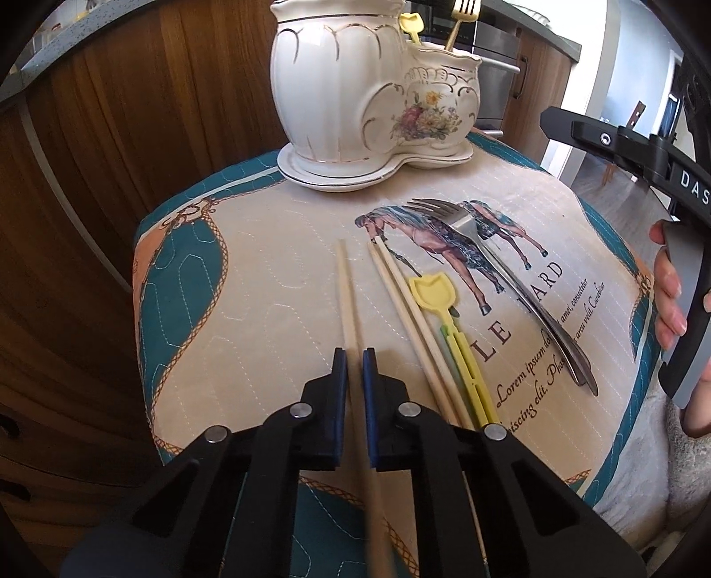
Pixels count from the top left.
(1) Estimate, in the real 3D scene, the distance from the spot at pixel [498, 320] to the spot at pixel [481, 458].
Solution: 10.1 cm
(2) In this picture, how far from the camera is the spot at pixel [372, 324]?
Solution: 14.0 cm
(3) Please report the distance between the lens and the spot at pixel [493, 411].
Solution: 11.0 cm
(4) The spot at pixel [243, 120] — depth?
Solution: 35.5 cm
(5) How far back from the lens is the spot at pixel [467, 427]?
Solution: 10.6 cm
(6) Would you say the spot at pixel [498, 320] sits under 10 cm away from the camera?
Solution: nope
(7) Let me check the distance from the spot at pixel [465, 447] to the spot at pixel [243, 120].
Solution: 48.0 cm
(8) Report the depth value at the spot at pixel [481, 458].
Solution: 5.7 cm
